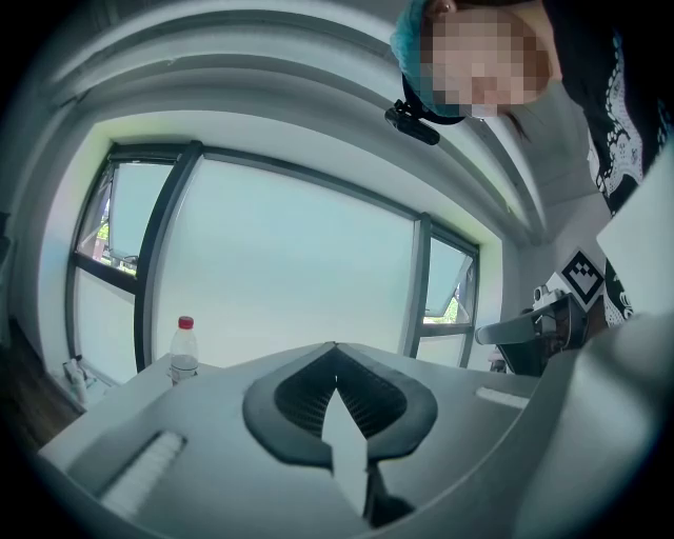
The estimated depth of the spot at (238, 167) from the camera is 31.8 in.
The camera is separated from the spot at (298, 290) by 34.4 in.
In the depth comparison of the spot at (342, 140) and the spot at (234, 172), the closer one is the spot at (342, 140).
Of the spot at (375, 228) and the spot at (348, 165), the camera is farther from the spot at (375, 228).
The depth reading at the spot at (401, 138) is 29.9 in.
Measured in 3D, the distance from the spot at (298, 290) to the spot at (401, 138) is 43.0 in.
